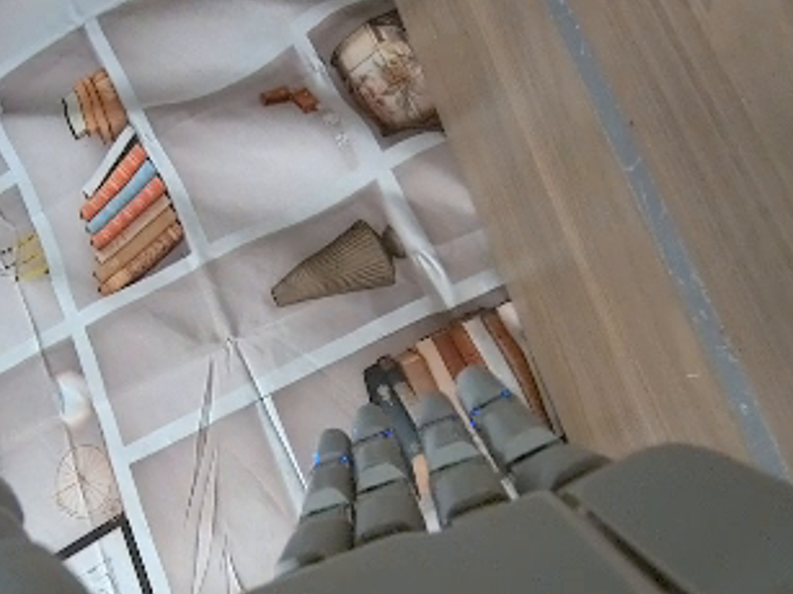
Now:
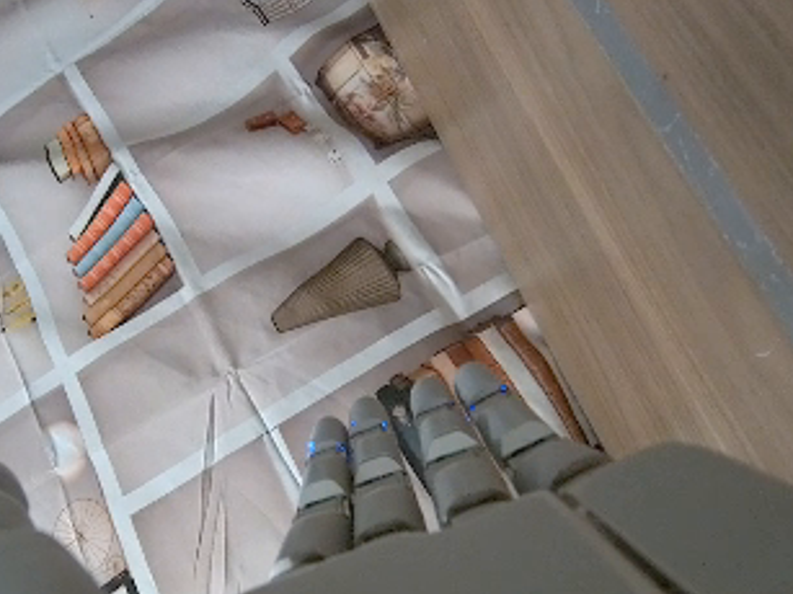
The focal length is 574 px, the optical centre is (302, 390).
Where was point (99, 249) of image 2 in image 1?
[112, 208]
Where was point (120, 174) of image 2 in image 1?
[135, 136]
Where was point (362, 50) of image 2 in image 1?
[378, 33]
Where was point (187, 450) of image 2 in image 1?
[185, 409]
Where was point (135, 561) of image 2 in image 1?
[132, 507]
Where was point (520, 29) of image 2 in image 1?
[519, 50]
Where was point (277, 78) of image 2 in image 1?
[293, 53]
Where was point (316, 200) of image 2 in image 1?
[322, 180]
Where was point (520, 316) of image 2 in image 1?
[504, 310]
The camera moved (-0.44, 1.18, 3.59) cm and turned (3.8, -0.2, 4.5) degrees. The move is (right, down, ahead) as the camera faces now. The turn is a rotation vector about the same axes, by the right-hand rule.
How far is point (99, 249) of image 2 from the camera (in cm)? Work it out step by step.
In image 1: (112, 208)
Lens distortion: small, but non-square pixels can throw off triangulation
Depth: about 61.3 cm
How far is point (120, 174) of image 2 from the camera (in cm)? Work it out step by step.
In image 1: (135, 136)
Lens distortion: small, but non-square pixels can throw off triangulation
Depth: about 61.2 cm
